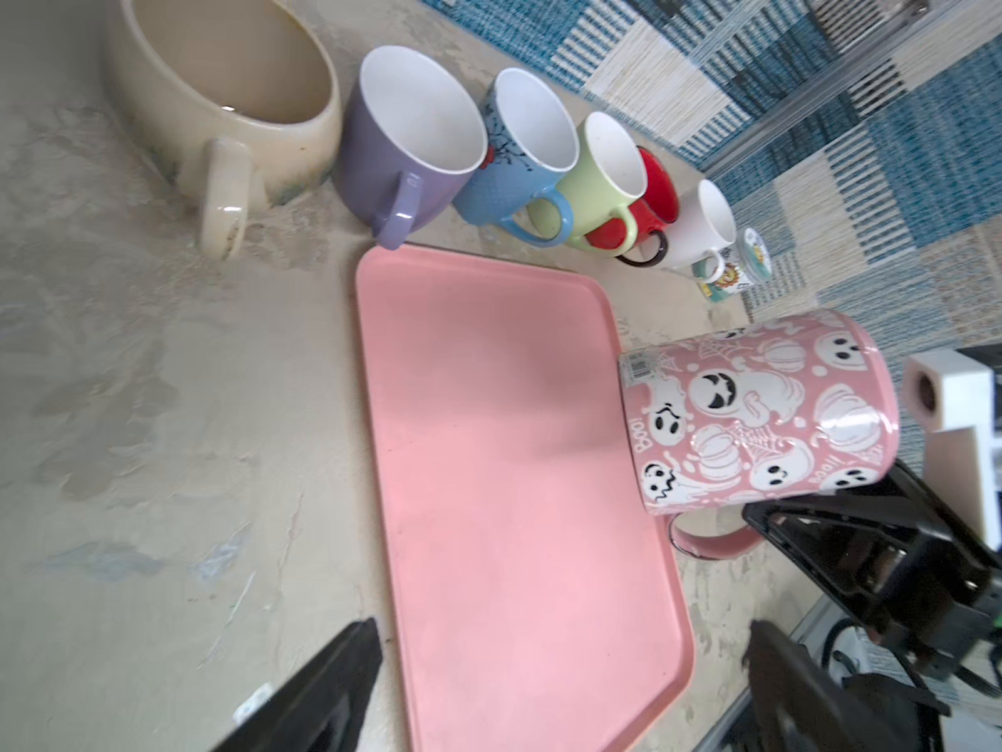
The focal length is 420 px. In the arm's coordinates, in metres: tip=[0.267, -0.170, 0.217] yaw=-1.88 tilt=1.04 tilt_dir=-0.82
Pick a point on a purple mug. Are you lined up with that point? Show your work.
Purple mug: pixel (421, 103)
Spot straight below the gripper: (324, 573)
Gap right in the image ~ -0.002 m
Gap up in the image ~ 0.293 m
Image right, in the arm's axes = (cos(yaw), sin(yaw)) = (cos(-1.88), sin(-1.88)) = (-0.304, -0.953)
Image up, in the arm's axes = (-sin(yaw), cos(yaw)) = (0.953, -0.304)
Move = gap right * image right + gap up * image up = -0.002 * (-0.304, -0.953) + 0.293 * (0.953, -0.304) = (0.280, -0.087) m
Goal = tip + move = (0.267, -0.170) + (0.280, -0.087) = (0.547, -0.257) m
Length of the move = sqrt(0.280**2 + (-0.087)**2) = 0.293 m
Lined up (within 0.02 m)? 0.293 >= 0.02, so no
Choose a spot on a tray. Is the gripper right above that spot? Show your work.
Tray: pixel (547, 643)
Spot straight below the gripper: (324, 573)
Gap right in the image ~ 0.159 m
Gap up in the image ~ -0.050 m
Image right, in the arm's axes = (cos(yaw), sin(yaw)) = (cos(-1.88), sin(-1.88)) = (-0.304, -0.953)
Image up, in the arm's axes = (-sin(yaw), cos(yaw)) = (0.953, -0.304)
Move = gap right * image right + gap up * image up = 0.159 * (-0.304, -0.953) + (-0.050) * (0.953, -0.304) = (-0.096, -0.136) m
Goal = tip + move = (0.267, -0.170) + (-0.096, -0.136) = (0.171, -0.306) m
Length of the move = sqrt((-0.096)**2 + (-0.136)**2) = 0.166 m
Lined up (within 0.02 m)? 0.166 >= 0.02, so no
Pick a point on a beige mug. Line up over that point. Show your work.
Beige mug: pixel (230, 136)
Spot straight below the gripper: (324, 573)
Gap right in the image ~ -0.091 m
Gap up in the image ~ 0.181 m
Image right, in the arm's axes = (cos(yaw), sin(yaw)) = (cos(-1.88), sin(-1.88)) = (-0.304, -0.953)
Image up, in the arm's axes = (-sin(yaw), cos(yaw)) = (0.953, -0.304)
Move = gap right * image right + gap up * image up = -0.091 * (-0.304, -0.953) + 0.181 * (0.953, -0.304) = (0.200, 0.032) m
Goal = tip + move = (0.267, -0.170) + (0.200, 0.032) = (0.467, -0.138) m
Length of the move = sqrt(0.200**2 + 0.032**2) = 0.203 m
Already lined up (within 0.02 m)? 0.203 >= 0.02, so no
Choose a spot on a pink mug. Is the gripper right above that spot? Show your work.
Pink mug: pixel (759, 411)
Spot straight below the gripper: (324, 573)
Gap right in the image ~ 0.121 m
Gap up in the image ~ 0.064 m
Image right, in the arm's axes = (cos(yaw), sin(yaw)) = (cos(-1.88), sin(-1.88)) = (-0.304, -0.953)
Image up, in the arm's axes = (-sin(yaw), cos(yaw)) = (0.953, -0.304)
Move = gap right * image right + gap up * image up = 0.121 * (-0.304, -0.953) + 0.064 * (0.953, -0.304) = (0.024, -0.135) m
Goal = tip + move = (0.267, -0.170) + (0.024, -0.135) = (0.291, -0.305) m
Length of the move = sqrt(0.024**2 + (-0.135)**2) = 0.137 m
Lined up (within 0.02 m)? 0.137 >= 0.02, so no
